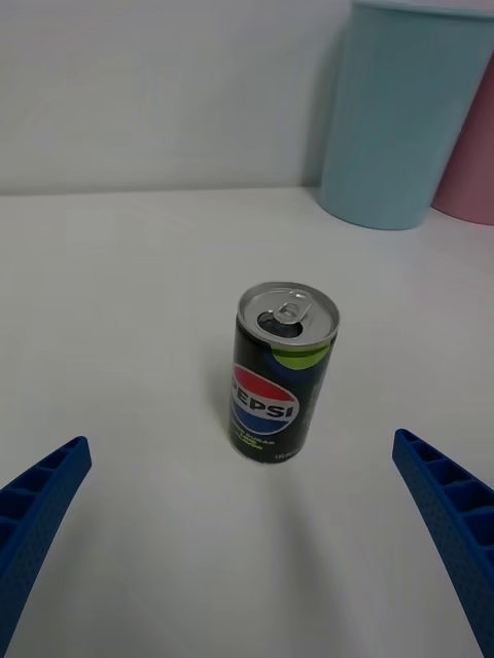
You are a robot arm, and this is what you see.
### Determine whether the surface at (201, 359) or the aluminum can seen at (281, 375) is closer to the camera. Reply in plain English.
It looks like the aluminum can seen at (281, 375) is nearer.

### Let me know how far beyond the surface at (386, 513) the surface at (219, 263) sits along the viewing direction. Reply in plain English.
Roughly 197 millimetres farther from the camera.

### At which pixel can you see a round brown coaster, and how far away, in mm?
I don't see a round brown coaster.

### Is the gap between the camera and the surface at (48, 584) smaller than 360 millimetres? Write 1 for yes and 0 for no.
1

